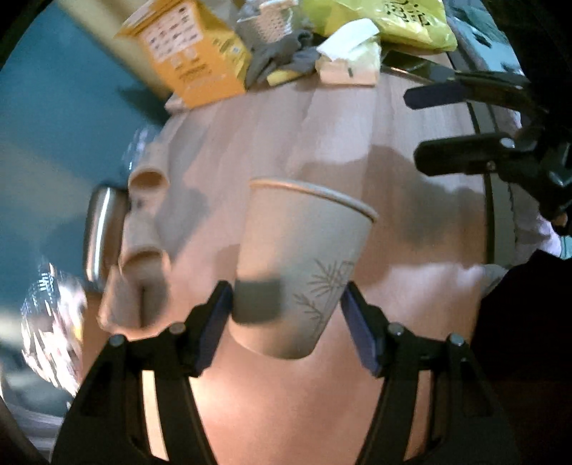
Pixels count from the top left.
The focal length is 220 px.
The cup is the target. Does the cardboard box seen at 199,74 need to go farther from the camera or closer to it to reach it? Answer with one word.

closer

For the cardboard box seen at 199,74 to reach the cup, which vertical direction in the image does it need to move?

down

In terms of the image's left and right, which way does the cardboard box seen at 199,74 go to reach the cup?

right

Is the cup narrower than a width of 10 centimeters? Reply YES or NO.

YES

